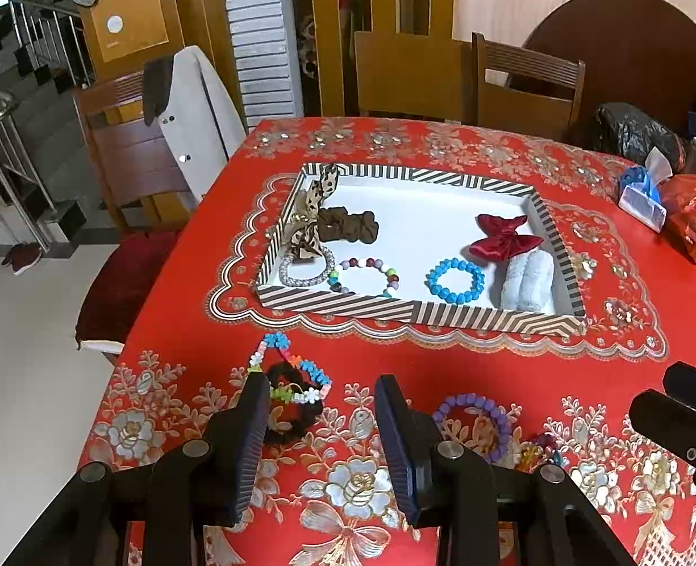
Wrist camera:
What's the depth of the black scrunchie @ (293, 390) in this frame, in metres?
0.281 metres.
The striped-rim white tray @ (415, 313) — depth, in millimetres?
315 millimetres.
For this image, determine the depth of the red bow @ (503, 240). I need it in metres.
0.372 metres.
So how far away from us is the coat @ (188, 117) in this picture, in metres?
0.780 metres.
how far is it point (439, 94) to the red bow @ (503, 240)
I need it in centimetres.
79.3 centimetres.
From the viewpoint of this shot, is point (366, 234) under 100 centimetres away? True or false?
True.
